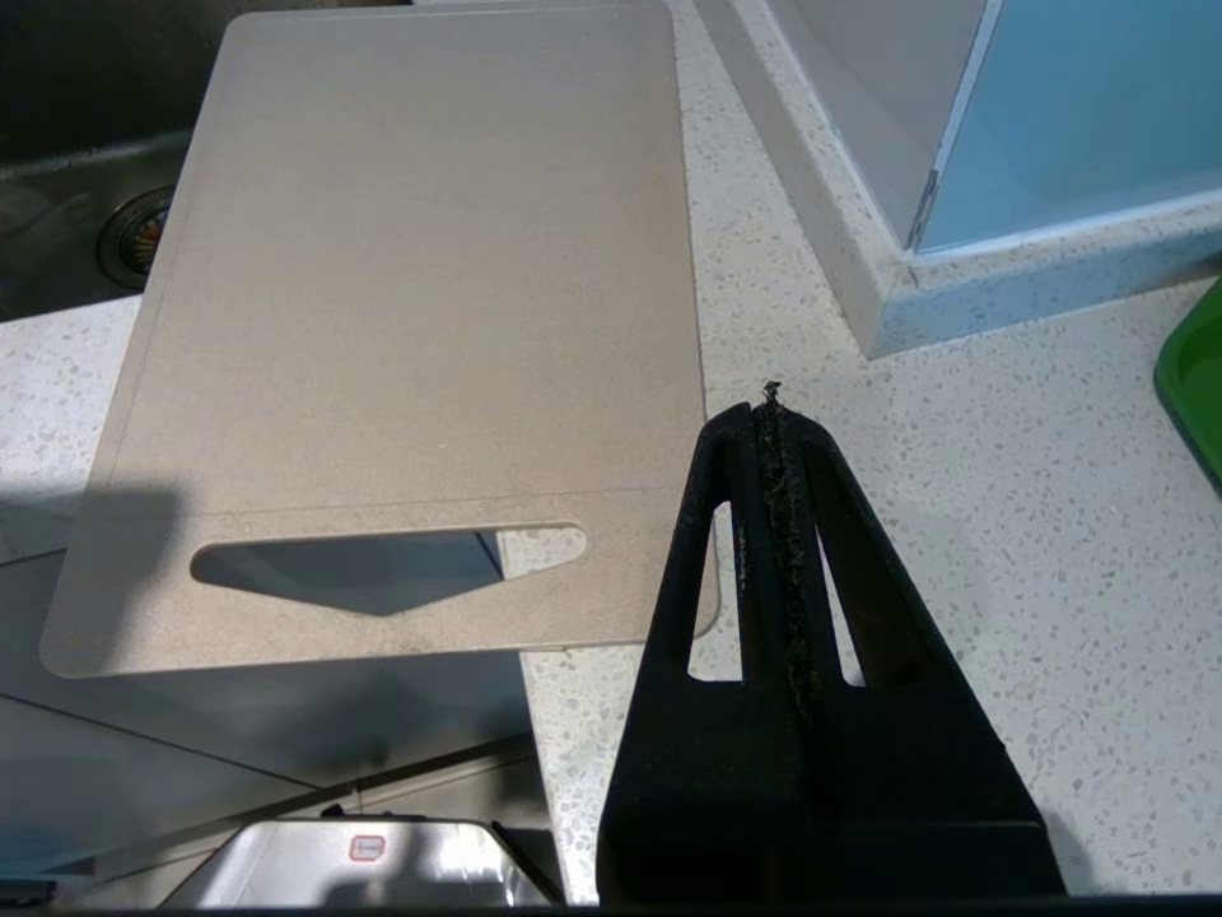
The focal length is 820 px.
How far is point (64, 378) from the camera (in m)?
0.345
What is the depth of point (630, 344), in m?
0.340
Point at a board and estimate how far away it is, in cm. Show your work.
Pixel: (415, 320)
Endpoints: (127, 348), (695, 315)
Size in pixels = √((695 - 127)² + (348 - 315)²) = 569 px
Physical size ≈ 24.2 cm
Depth = focal length × physical size / size in pixels = 820 × 24.2 / 569 = 34.9 cm
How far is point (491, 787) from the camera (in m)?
1.009
